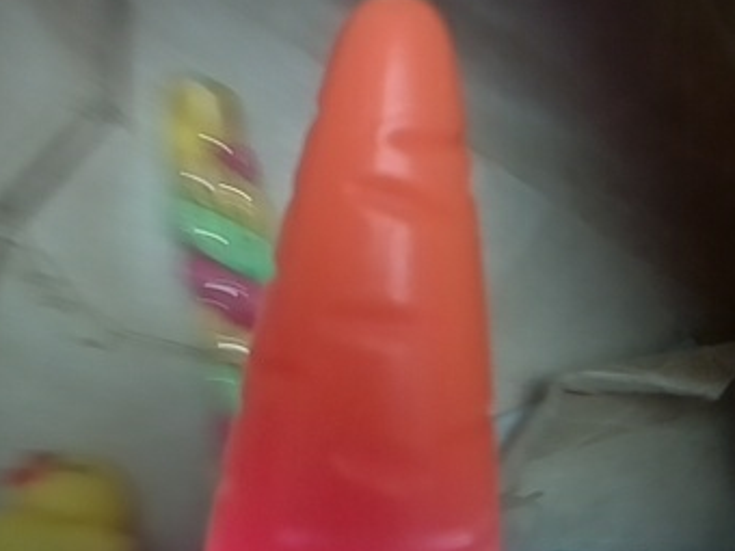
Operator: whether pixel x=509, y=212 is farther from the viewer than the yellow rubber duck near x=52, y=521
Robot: Yes.
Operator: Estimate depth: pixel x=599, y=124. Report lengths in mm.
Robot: Approximately 144 mm.
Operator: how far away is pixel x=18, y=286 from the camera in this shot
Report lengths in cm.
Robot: Approximately 13.2 cm.
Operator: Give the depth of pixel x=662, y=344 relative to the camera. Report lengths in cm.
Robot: Approximately 15.1 cm.
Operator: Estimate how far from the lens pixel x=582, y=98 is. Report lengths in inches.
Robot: Approximately 5.6 in.
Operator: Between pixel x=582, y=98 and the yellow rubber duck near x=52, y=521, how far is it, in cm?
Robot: Approximately 12.4 cm.
